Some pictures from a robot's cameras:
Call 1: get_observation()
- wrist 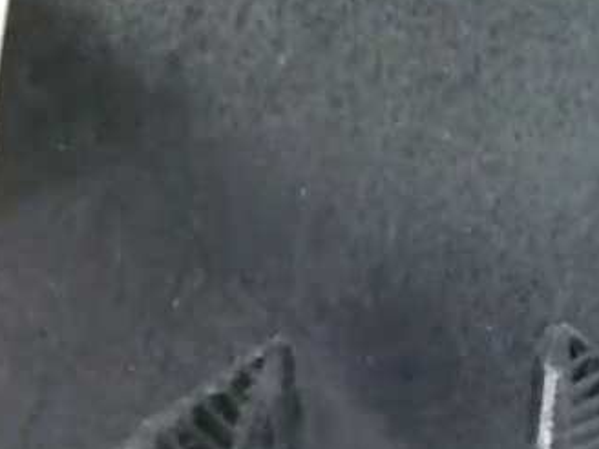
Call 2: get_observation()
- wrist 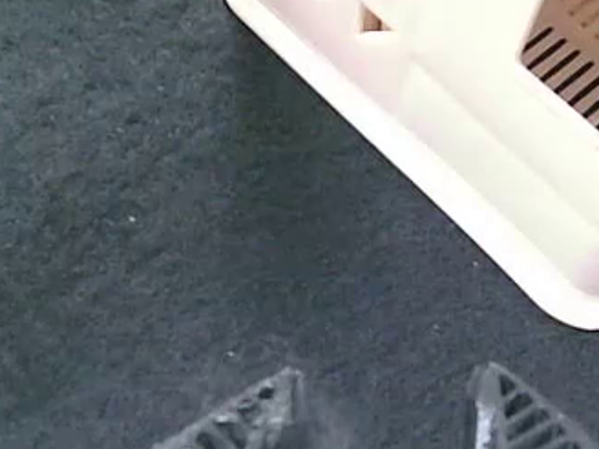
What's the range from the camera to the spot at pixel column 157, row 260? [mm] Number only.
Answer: 187
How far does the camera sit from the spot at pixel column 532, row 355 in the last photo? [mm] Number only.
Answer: 177
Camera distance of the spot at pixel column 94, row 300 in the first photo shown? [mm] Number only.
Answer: 164
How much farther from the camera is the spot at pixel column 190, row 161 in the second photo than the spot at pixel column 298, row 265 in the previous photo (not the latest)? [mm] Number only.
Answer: 37
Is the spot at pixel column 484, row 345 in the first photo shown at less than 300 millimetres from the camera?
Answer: yes
